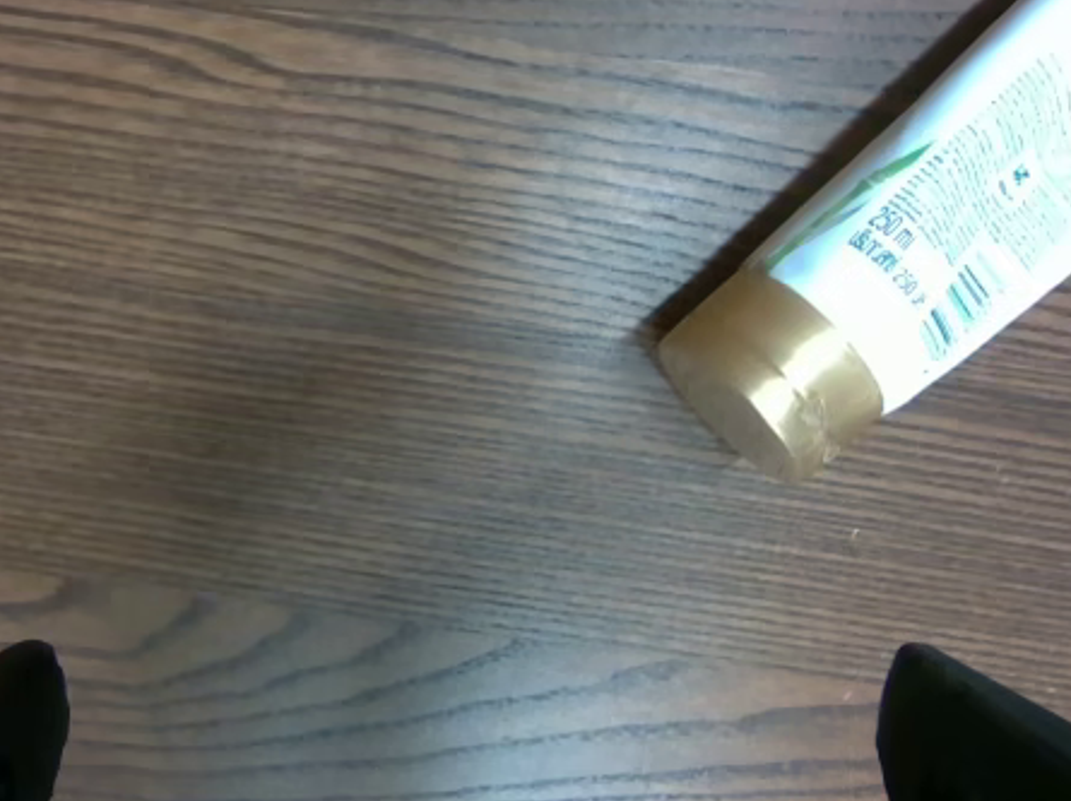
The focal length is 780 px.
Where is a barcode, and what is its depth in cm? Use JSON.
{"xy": [978, 285], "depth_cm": 17.2}
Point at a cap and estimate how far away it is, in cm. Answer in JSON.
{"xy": [771, 374], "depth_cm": 17.0}
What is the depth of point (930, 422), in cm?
21.8
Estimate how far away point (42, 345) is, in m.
0.221
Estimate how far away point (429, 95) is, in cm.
20.8
